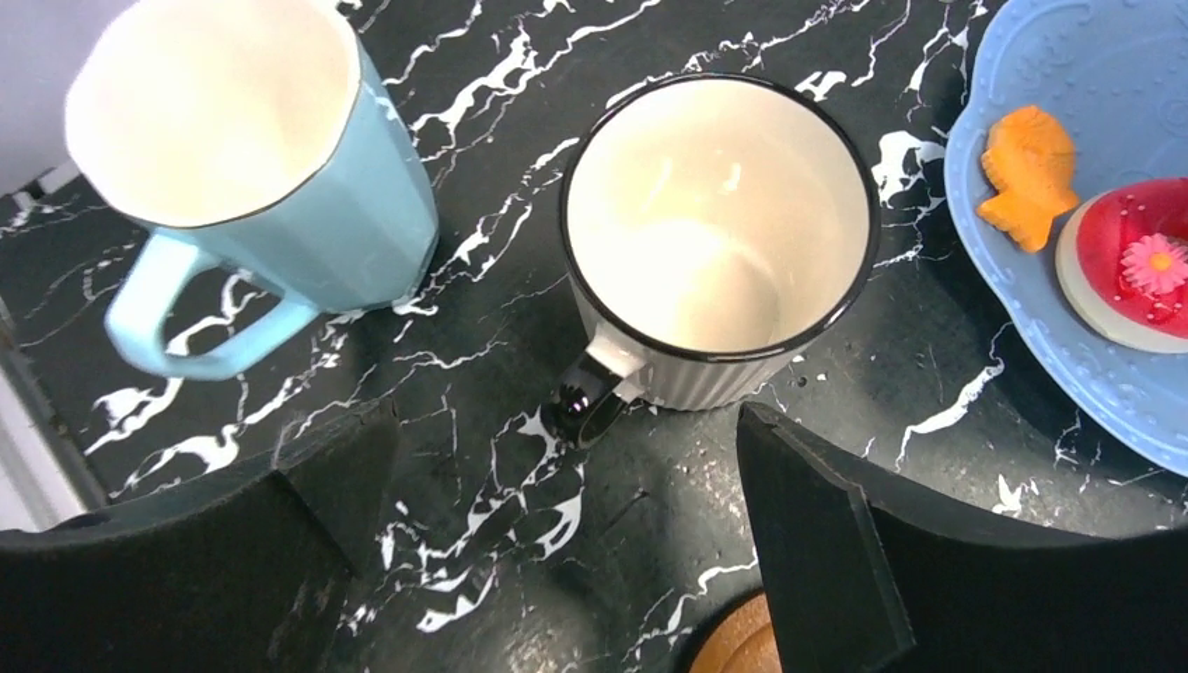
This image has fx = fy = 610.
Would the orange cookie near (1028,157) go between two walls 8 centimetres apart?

Yes.

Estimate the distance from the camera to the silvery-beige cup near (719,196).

About 20.8 centimetres.

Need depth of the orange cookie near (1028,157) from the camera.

About 24.7 centimetres.

